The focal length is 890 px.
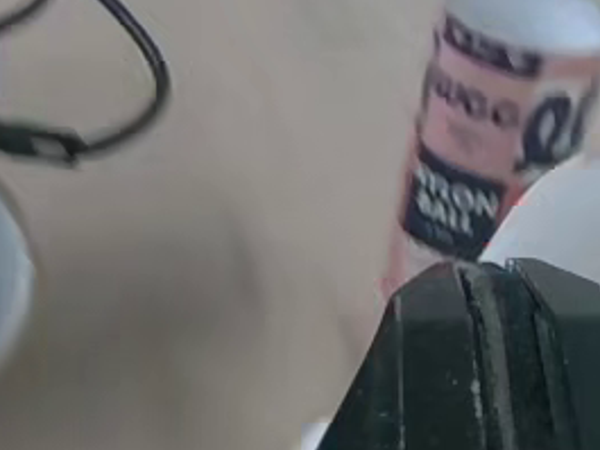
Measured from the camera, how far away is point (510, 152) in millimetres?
296

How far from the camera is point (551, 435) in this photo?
0.063 metres

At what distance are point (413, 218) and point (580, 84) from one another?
0.083 metres

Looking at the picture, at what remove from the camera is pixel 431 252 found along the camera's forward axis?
335mm

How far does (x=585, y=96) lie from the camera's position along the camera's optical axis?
292mm

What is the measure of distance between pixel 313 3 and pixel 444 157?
1.107 feet

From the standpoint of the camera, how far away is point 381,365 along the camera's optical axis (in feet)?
0.236

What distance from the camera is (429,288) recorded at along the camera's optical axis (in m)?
0.082

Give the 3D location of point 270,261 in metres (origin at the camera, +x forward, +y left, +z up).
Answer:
(0.393, 0.012, -0.016)

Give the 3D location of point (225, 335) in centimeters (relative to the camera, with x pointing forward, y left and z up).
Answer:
(35.4, 2.8, -4.3)

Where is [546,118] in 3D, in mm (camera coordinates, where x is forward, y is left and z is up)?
(288, -82, 36)

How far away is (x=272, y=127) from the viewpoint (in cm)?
47.4

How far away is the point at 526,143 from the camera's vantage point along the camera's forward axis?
0.293 metres

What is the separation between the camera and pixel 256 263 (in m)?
0.390
